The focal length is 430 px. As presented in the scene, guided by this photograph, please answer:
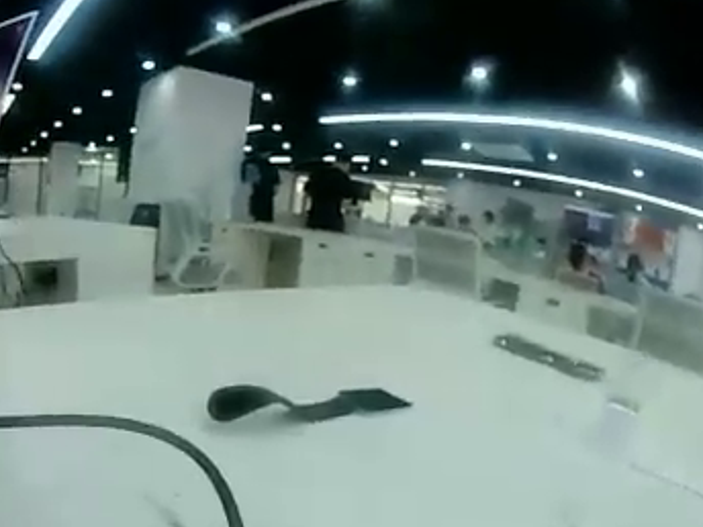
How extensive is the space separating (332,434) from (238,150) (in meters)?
4.654

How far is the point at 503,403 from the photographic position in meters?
0.317

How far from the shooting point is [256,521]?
14.0 centimetres

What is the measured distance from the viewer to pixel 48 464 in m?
0.139

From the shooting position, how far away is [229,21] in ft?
11.291

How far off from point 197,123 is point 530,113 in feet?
11.369

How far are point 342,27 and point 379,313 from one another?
3.808m

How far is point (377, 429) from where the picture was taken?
0.784 ft

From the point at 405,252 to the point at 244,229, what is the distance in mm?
1501

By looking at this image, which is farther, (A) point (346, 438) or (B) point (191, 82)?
(B) point (191, 82)

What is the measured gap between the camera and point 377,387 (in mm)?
310

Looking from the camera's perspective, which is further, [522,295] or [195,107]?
[195,107]

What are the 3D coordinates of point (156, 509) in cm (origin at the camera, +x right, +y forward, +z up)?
(-7.3, 13.3, -9.3)

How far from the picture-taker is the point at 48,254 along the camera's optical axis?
61.13 inches

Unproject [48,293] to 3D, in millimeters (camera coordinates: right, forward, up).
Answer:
(-1315, 1565, -73)

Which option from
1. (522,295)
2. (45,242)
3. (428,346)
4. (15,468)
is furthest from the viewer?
(522,295)

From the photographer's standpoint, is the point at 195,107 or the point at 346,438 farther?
the point at 195,107

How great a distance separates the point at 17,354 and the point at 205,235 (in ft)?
11.909

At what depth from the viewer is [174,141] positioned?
3.982 metres

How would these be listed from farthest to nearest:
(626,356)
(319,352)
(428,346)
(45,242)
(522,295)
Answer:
(522,295), (45,242), (626,356), (428,346), (319,352)

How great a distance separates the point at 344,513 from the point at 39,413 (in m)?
0.171

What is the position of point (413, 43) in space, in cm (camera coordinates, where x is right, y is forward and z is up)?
(65.5, 371.3, 209.4)

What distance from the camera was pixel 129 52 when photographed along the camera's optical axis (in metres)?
3.799
